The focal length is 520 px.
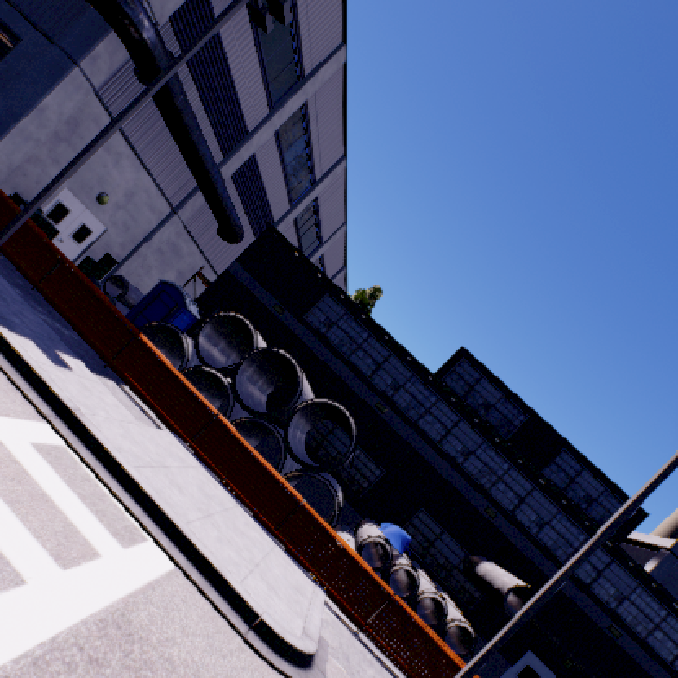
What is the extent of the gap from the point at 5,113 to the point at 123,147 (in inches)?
160

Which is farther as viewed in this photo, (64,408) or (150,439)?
(150,439)

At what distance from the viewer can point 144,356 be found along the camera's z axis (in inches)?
515

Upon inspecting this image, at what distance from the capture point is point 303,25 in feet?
69.3

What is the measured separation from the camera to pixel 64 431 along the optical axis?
7.37 metres

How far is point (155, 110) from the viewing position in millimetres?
17816

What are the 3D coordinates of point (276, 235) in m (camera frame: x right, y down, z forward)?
(-2.83, -4.35, 23.47)

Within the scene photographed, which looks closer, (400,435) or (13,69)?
(13,69)

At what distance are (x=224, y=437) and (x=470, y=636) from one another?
362 inches

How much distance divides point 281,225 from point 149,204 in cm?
1106

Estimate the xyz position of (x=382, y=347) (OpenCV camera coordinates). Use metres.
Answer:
(1.74, 0.53, 22.30)

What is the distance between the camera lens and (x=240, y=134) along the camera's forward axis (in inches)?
882

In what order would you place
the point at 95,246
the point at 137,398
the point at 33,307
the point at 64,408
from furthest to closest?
the point at 95,246
the point at 137,398
the point at 33,307
the point at 64,408

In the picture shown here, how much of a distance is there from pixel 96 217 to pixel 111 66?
17.7ft

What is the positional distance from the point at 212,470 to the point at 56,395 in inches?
205

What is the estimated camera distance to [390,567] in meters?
14.7

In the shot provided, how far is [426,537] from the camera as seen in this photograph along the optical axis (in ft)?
66.7

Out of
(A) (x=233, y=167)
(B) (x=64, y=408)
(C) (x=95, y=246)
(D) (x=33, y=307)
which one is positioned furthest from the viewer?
(A) (x=233, y=167)

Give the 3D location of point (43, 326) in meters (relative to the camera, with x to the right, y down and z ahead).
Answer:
(-6.26, -0.22, 10.64)

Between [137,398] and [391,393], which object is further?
[391,393]

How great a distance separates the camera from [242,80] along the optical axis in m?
20.3

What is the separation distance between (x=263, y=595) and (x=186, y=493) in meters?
2.41

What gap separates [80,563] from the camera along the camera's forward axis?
494 centimetres
